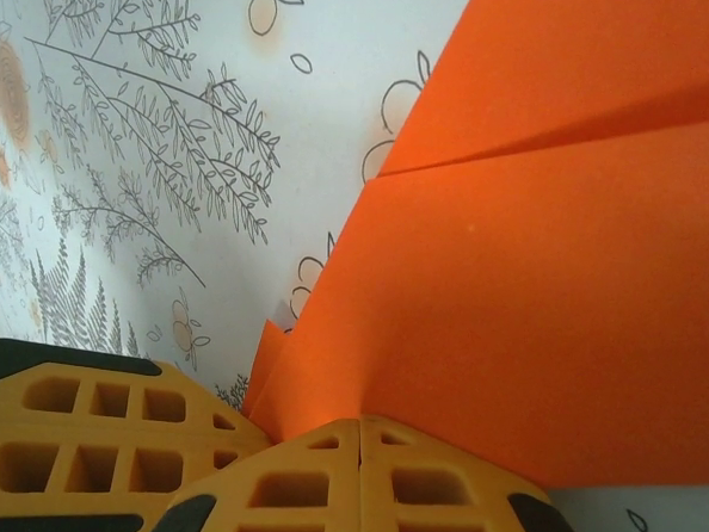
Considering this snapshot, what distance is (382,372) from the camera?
83 millimetres

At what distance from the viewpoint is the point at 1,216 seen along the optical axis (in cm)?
27.1

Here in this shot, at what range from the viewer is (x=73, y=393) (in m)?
0.11

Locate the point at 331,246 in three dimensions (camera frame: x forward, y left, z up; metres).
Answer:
(0.091, 0.004, 0.004)

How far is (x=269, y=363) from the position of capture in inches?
4.46

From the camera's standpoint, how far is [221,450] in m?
0.11

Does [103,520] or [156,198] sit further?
[156,198]

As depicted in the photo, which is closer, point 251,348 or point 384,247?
point 384,247

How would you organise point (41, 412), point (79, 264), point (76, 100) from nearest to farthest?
point (41, 412)
point (76, 100)
point (79, 264)

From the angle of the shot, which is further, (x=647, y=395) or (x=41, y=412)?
(x=41, y=412)

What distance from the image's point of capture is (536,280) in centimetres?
5.9

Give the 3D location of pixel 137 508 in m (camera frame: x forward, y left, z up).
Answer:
(0.087, 0.041, -0.045)

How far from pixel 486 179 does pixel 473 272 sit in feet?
0.04

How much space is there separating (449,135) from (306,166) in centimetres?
3.5

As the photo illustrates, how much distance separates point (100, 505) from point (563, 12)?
0.345 ft

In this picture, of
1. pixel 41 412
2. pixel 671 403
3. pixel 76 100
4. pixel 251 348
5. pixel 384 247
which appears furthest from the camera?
pixel 76 100

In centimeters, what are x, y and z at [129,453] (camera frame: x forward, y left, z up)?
(9.6, 4.6, -3.9)

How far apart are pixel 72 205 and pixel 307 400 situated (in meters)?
0.14

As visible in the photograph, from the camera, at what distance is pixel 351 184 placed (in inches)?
3.31

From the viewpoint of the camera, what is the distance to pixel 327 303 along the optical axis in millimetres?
89

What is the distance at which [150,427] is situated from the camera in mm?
104

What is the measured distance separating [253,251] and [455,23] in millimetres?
65

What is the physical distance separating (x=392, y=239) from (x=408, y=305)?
11 millimetres
